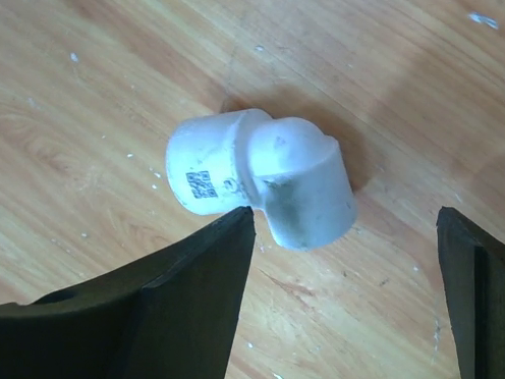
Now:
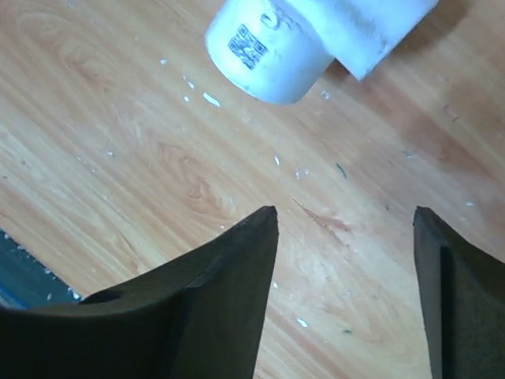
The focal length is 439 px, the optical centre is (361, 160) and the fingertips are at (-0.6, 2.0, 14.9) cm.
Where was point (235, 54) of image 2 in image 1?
[189, 184]
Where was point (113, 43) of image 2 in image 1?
[81, 140]
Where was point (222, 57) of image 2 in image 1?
[177, 180]
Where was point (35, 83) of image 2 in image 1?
[6, 174]
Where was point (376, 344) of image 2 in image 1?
out of view
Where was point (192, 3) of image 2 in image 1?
[154, 107]
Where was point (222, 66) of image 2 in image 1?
[175, 187]
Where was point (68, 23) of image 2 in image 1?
[37, 123]
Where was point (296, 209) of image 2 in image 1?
[264, 278]
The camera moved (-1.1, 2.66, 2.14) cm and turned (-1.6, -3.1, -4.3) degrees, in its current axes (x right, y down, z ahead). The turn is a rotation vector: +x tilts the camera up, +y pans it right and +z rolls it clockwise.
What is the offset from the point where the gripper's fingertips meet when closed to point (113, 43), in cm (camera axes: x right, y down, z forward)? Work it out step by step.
Same point in image 1: (81, 140)
Lens distortion: small
Without the rotation = (81, 140) rotated by (1.6, 3.1, 4.3) degrees = (115, 109)
Parallax in y = 109 - 43 = 66 px
Pixels from centre = 109 - 160 = -51 px
Depth = (focal length × move down - pixels from centre × move ahead) / parallax = (439 × 2.66 - (-51) × 2.14) / 66 = (1167.74 - (-109.14)) / 66 = 1276.88 / 66 = 19.3 cm
Right of the camera = (x - centre x) × depth / focal length = (113 - 361) × 19.3 / 439 = -10.9 cm
Down from the camera = (y - centre y) × depth / focal length = (43 - 160) × 19.3 / 439 = -5.1 cm
Offset = (right, down, depth) - fingertips = (-10.9, -5.1, 19.3) - (-0.6, 2.0, 14.9) = (-10.3, -7.1, 4.4) cm
Would closing now pinch that exact spot? no
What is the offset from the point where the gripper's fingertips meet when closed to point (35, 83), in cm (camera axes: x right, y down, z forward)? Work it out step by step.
Same point in image 1: (6, 174)
Lens distortion: small
Without the rotation = (6, 174) rotated by (1.6, 3.1, 4.3) degrees = (44, 137)
Parallax in y = 137 - 83 = 54 px
Pixels from centre = 137 - 160 = -23 px
Depth = (focal length × move down - pixels from centre × move ahead) / parallax = (439 × 2.66 - (-23) × 2.14) / 54 = (1167.74 - (-49.22)) / 54 = 1216.96 / 54 = 22.5 cm
Right of the camera ≈ -16.9 cm
Down from the camera ≈ -4.0 cm
Offset = (right, down, depth) - fingertips = (-16.9, -4.0, 22.5) - (-0.6, 2.0, 14.9) = (-16.3, -6.0, 7.6) cm
Would closing now pinch that exact spot? no
